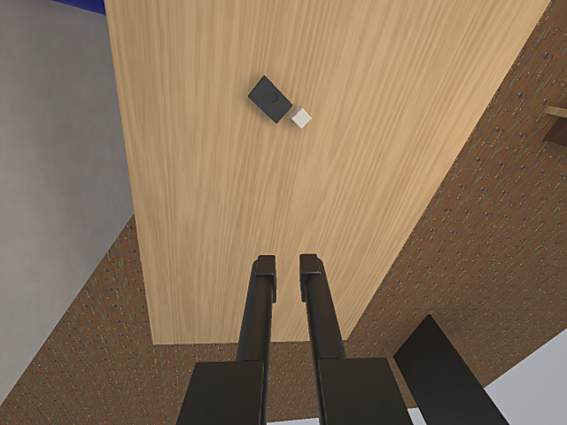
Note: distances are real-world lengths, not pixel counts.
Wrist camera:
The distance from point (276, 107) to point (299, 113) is 4 cm.
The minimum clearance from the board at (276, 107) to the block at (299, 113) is 1 cm.
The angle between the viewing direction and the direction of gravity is 34°.
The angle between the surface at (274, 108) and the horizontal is 0°.
